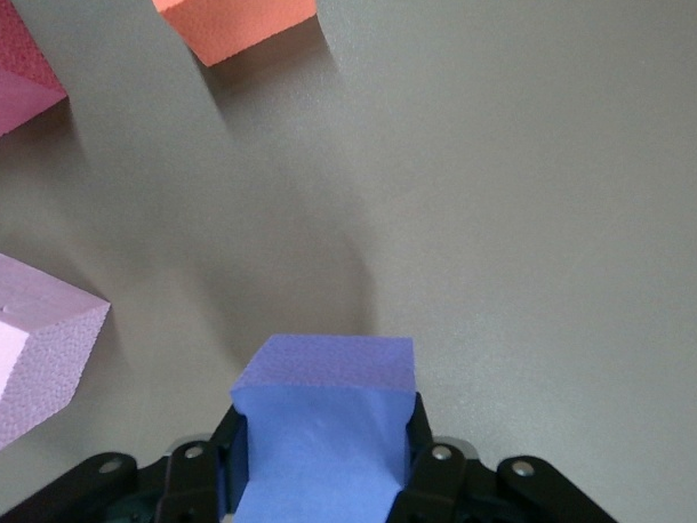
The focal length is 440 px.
Between the purple block at (321, 442) and the point at (6, 493), the nearer to the camera turns out to be the purple block at (321, 442).
The straight-line distance between the purple block at (321, 442) and the point at (456, 373) is 11.9 cm.
In this photo, of the point at (170, 23) and the point at (456, 373), the one closer to the camera is the point at (170, 23).
How much farther the point at (230, 310) is than the point at (409, 509) from the camera: 14.1 cm.
